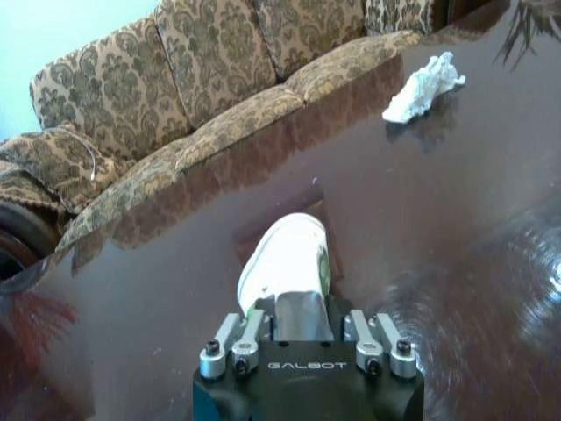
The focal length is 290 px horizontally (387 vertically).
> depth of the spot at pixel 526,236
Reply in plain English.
I'd say 20.0 centimetres.
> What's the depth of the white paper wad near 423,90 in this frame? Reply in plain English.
41.8 centimetres.
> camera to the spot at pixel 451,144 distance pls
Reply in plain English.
About 32.6 centimetres from the camera.
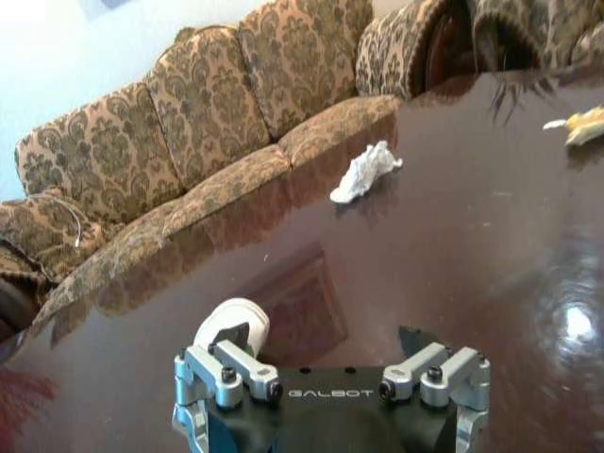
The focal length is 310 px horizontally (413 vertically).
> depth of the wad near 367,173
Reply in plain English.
I'd say 52.5 centimetres.
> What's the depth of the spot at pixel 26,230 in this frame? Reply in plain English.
125.2 centimetres.
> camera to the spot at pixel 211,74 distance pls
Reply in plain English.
About 163.7 centimetres from the camera.
